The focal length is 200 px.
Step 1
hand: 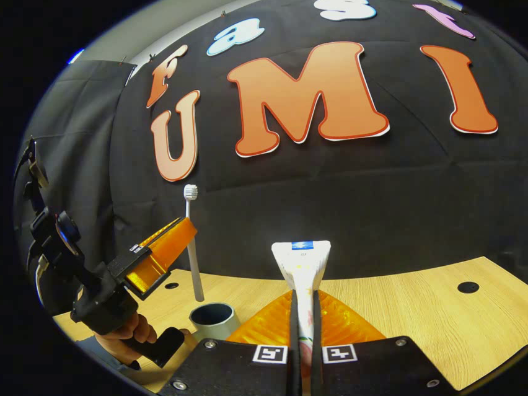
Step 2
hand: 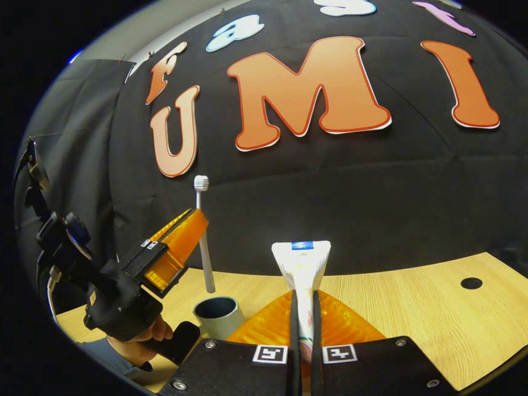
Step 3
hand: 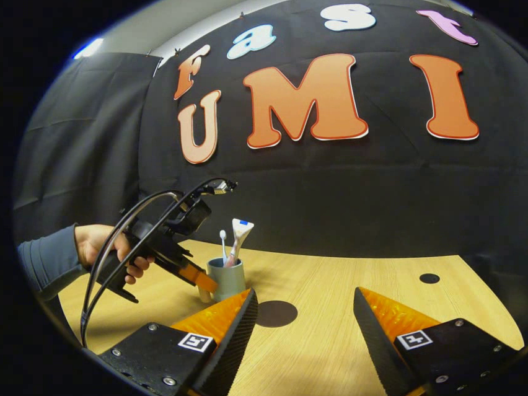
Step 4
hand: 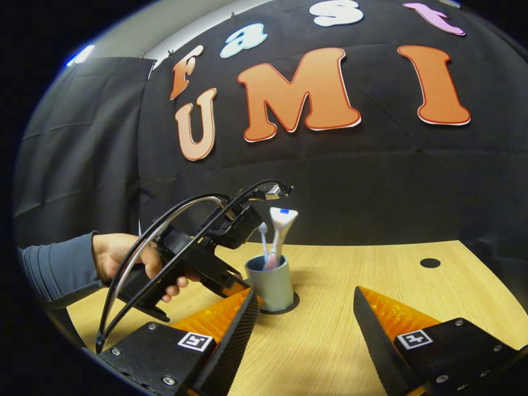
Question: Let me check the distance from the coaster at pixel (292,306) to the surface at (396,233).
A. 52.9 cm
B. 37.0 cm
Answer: B

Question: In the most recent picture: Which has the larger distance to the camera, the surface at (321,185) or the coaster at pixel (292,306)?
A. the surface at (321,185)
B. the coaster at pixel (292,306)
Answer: A

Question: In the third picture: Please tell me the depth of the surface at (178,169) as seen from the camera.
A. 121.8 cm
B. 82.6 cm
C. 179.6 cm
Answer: B

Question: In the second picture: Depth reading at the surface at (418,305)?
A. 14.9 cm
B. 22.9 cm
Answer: B

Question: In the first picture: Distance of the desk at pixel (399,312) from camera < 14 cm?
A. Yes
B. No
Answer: B

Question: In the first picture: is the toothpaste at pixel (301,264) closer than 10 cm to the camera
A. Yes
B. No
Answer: B

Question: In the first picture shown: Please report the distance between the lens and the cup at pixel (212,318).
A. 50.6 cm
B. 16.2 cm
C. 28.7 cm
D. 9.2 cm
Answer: C

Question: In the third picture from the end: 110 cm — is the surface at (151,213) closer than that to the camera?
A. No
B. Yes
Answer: B

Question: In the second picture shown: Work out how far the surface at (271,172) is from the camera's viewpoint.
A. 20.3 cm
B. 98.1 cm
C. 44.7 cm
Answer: C

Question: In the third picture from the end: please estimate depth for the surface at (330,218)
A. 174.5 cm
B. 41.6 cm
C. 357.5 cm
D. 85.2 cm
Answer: B

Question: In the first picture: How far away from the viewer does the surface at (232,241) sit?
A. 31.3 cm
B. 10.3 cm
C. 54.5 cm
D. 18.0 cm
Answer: C

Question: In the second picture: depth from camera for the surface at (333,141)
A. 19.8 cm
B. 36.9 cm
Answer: B

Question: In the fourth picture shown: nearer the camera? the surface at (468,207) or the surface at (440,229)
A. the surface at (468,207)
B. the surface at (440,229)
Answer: A

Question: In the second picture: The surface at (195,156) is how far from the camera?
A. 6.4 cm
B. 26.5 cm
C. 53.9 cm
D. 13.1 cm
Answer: C

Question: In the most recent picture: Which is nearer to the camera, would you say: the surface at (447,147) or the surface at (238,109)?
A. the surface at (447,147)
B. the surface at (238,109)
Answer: A

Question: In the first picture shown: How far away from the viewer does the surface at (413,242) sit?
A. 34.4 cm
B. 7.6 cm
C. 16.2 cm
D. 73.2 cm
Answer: A

